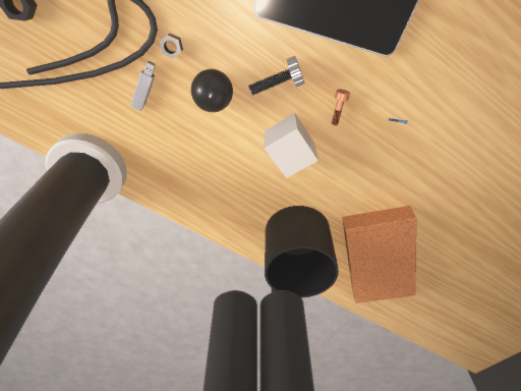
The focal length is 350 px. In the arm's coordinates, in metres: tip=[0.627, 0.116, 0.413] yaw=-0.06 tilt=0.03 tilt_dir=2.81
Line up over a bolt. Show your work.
Bolt: at (280, 77)
Going straight down, the gripper lands at: (267, 44)
Gap right in the picture ≈ 0.014 m
Gap up in the picture ≈ -0.028 m
Picture right, in the arm's axes = (cos(yaw), sin(yaw)) = (cos(-0.06), sin(-0.06)) = (0.998, -0.060)
Picture up, in the arm's axes = (-sin(yaw), cos(yaw)) = (0.060, 0.998)
Move = gap right × picture right + gap up × picture up = 0.014 × (0.998, -0.060) + (-0.028) × (0.060, 0.998) = (0.012, -0.029) m
Goal = tip + move = (0.627, 0.116) + (0.012, -0.029) = (0.639, 0.087) m
Distance to move = √(0.012² + (-0.029)²) = 0.031 m
Lined up before moving (within 0.02 m)? 0.031 ≥ 0.02, so no
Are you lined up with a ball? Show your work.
Ball: at (212, 91)
Going straight down, the gripper lands at: (267, 44)
Gap right in the picture ≈ -0.052 m
Gap up in the picture ≈ -0.034 m
Picture right, in the arm's axes = (cos(yaw), sin(yaw)) = (cos(-0.06), sin(-0.06)) = (0.998, -0.060)
Picture up, in the arm's axes = (-sin(yaw), cos(yaw)) = (0.060, 0.998)
Move = gap right × picture right + gap up × picture up = -0.052 × (0.998, -0.060) + (-0.034) × (0.060, 0.998) = (-0.054, -0.031) m
Goal = tip + move = (0.627, 0.116) + (-0.054, -0.031) = (0.573, 0.085) m
Distance to move = √((-0.054)² + (-0.031)²) = 0.062 m
Lined up (within 0.02 m)? 0.062 ≥ 0.02, so no
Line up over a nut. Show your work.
Nut: at (167, 50)
Going straight down, the gripper lands at: (267, 44)
Gap right in the picture ≈ -0.100 m
Gap up in the picture ≈ -0.005 m
Picture right, in the arm's axes = (cos(yaw), sin(yaw)) = (cos(-0.06), sin(-0.06)) = (0.998, -0.060)
Picture up, in the arm's axes = (-sin(yaw), cos(yaw)) = (0.060, 0.998)
Move = gap right × picture right + gap up × picture up = -0.100 × (0.998, -0.060) + (-0.005) × (0.060, 0.998) = (-0.100, 0.001) m
Goal = tip + move = (0.627, 0.116) + (-0.100, 0.001) = (0.527, 0.117) m
Distance to move = √((-0.100)² + 0.001²) = 0.100 m
Lined up before moving (within 0.02 m)? 0.100 ≥ 0.02, so no
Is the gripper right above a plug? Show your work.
Plug: at (143, 87)
Going straight down, the gripper lands at: (267, 44)
Gap right in the picture ≈ -0.129 m
Gap up in the picture ≈ -0.041 m
Picture right, in the arm's axes = (cos(yaw), sin(yaw)) = (cos(-0.06), sin(-0.06)) = (0.998, -0.060)
Picture up, in the arm's axes = (-sin(yaw), cos(yaw)) = (0.060, 0.998)
Move = gap right × picture right + gap up × picture up = -0.129 × (0.998, -0.060) + (-0.041) × (0.060, 0.998) = (-0.131, -0.033) m
Goal = tip + move = (0.627, 0.116) + (-0.131, -0.033) = (0.496, 0.083) m
Distance to move = √((-0.131)² + (-0.033)²) = 0.135 m
Lined up (within 0.02 m)? 0.135 ≥ 0.02, so no
